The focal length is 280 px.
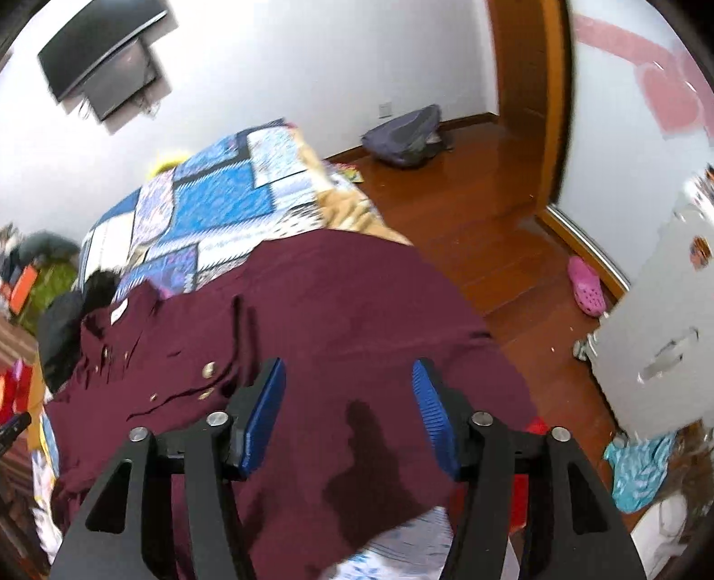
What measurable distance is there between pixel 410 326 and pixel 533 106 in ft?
5.96

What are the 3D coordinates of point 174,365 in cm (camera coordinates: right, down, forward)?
(-17.5, 7.2, 22.1)

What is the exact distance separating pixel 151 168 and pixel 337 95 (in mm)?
1101

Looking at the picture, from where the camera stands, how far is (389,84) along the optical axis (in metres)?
1.30

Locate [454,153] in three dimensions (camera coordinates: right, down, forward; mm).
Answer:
(571, -798, 1425)

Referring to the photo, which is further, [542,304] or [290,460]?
[542,304]

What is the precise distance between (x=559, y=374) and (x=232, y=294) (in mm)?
889

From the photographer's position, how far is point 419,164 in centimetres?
140.0

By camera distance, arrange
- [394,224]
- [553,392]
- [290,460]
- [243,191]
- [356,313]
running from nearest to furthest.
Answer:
[290,460] → [356,313] → [243,191] → [553,392] → [394,224]

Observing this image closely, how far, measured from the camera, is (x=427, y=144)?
131.1 centimetres

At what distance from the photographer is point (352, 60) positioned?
1.13 metres

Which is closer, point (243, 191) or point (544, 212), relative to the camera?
point (243, 191)

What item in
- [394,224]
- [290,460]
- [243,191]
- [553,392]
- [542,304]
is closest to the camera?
[290,460]

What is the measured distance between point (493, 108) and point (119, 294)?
2.28 metres

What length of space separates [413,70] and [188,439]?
184.3cm

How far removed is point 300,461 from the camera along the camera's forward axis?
6.11 inches

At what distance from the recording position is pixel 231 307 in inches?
9.54

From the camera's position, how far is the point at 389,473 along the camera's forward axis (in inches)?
5.89

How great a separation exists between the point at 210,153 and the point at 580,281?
1270mm

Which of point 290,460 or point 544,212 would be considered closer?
point 290,460

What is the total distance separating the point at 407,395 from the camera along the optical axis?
0.18 metres

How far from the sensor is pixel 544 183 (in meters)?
0.83

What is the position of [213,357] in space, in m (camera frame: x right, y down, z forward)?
(-0.117, 0.055, 0.204)
